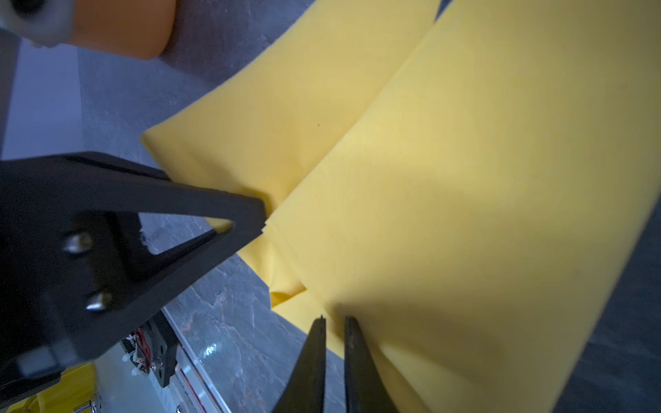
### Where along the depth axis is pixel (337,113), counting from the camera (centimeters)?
9.3 centimeters or so.

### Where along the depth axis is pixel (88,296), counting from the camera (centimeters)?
The camera is 8.1 centimeters from pixel (88,296).

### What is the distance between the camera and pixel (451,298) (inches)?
Looks like 3.1 inches.

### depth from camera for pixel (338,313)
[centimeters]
9.8 centimeters or so.

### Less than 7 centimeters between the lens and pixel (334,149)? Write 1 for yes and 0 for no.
0

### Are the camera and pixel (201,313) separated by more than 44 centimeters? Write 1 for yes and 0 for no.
0

